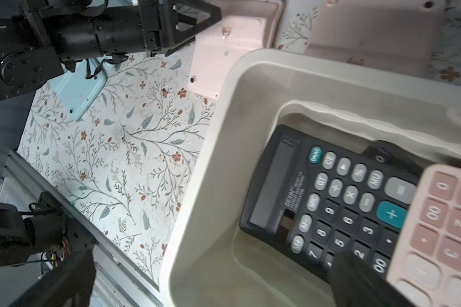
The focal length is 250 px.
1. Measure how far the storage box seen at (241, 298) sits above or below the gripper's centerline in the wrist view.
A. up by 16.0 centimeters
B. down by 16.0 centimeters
B.
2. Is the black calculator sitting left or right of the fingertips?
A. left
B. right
B.
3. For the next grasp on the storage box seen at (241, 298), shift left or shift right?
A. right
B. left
A.
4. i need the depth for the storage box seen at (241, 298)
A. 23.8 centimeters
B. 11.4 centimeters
A.
